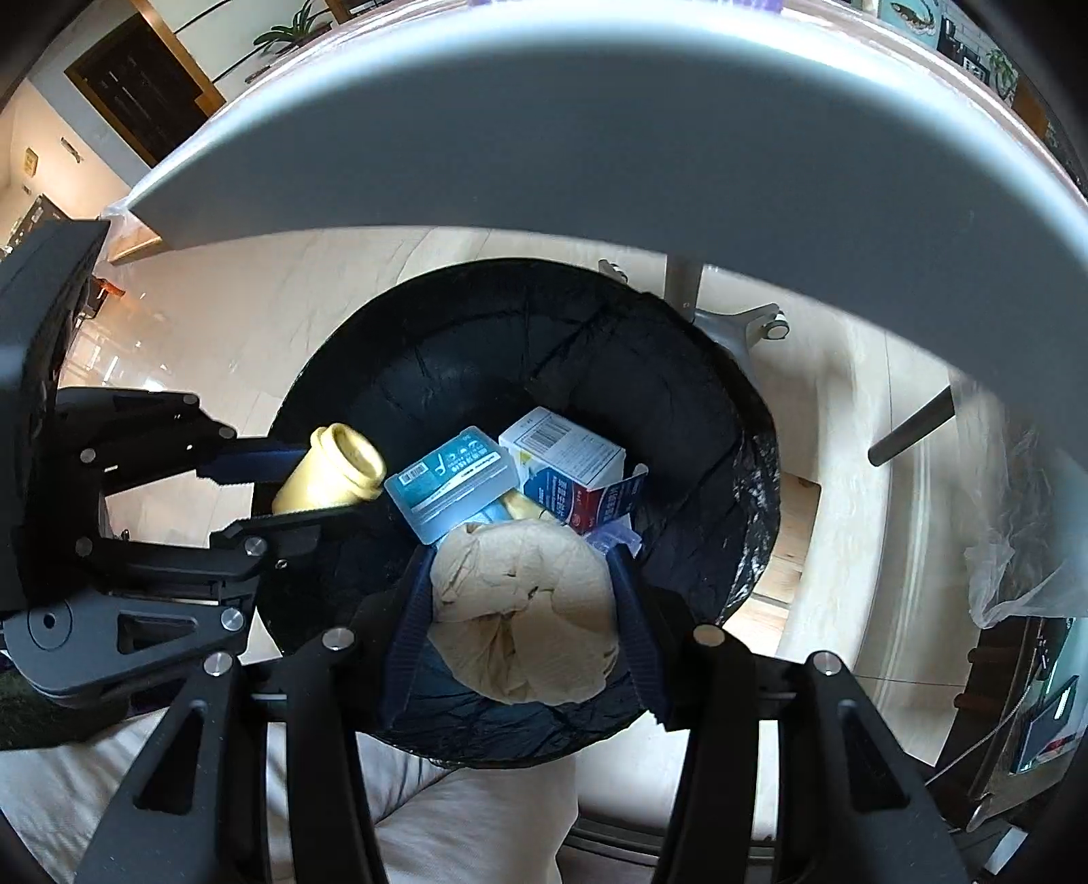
Could you estimate the x, y, z coordinates of the crumpled beige paper wad relative to the camera? I'd like them in metres, and the axes are x forward, y right, z up. -> (0.102, 0.000, -0.038)
